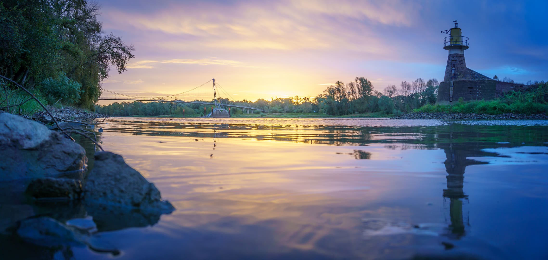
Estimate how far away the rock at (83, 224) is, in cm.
186.3
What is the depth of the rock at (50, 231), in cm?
165.5
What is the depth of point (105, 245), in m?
1.601
